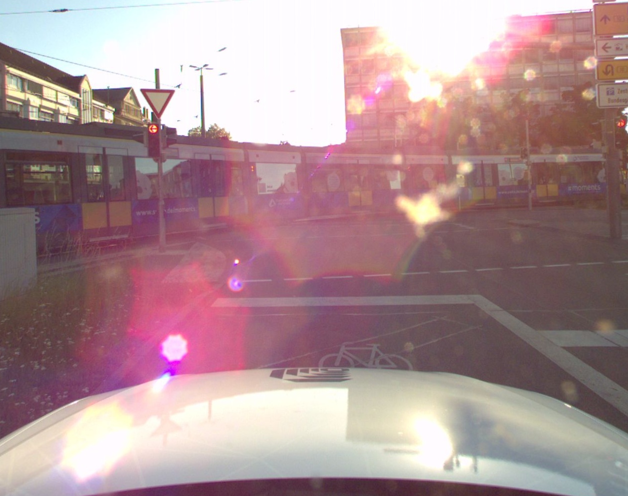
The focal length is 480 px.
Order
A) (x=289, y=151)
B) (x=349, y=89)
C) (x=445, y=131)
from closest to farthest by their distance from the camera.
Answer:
(x=289, y=151), (x=445, y=131), (x=349, y=89)

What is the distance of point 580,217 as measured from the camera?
19863mm

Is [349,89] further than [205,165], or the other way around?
[349,89]

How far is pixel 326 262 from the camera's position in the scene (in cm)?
984

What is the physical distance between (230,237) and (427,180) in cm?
1329

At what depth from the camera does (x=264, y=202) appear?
18.7 meters

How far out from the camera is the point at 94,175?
12.3 metres

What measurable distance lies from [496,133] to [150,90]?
41.9 meters

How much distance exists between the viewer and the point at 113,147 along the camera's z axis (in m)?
12.8

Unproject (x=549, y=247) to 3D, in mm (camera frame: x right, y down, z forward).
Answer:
(5514, -53, 11531)

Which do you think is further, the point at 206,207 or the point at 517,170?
the point at 517,170

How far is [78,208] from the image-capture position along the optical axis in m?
12.0

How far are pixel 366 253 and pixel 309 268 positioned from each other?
2381mm

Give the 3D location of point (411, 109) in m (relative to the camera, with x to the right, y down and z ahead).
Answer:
(11.05, -15.39, 53.19)

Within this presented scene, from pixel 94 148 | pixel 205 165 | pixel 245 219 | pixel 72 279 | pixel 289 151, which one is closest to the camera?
pixel 72 279

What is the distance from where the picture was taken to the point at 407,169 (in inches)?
961

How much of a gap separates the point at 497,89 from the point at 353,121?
638 inches

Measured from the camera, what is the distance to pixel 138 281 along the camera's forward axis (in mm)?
6562

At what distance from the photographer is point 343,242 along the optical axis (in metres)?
13.4

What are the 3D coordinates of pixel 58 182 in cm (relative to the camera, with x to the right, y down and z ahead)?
(-620, -159, 1153)

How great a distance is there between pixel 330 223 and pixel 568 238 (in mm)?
9439

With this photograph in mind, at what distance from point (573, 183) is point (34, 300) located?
2960 centimetres

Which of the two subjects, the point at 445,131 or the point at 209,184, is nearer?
the point at 209,184
